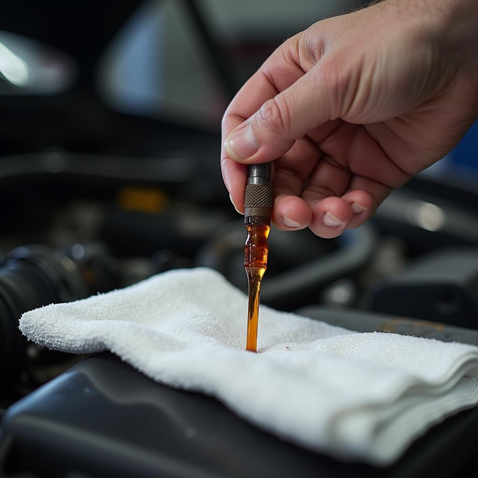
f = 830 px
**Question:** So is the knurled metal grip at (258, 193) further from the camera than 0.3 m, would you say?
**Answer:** Yes.

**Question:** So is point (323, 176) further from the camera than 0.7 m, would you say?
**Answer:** No.

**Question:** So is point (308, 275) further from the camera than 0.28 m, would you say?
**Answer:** Yes.

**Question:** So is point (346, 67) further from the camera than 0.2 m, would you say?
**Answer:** Yes.

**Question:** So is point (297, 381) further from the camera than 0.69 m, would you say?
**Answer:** No.

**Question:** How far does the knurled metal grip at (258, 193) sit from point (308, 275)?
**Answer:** 18.4 cm.

